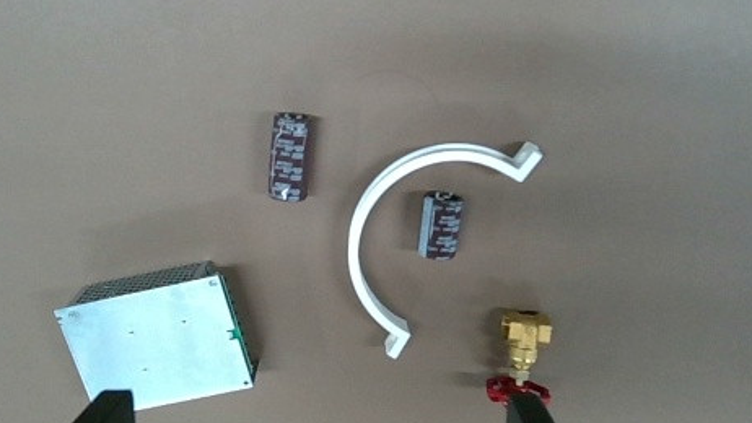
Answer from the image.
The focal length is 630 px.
object width the grey metal plate at pixel (165, 344): 12.9 centimetres
distance from camera to the white curved clamp at pixel (515, 166): 46.1 centimetres
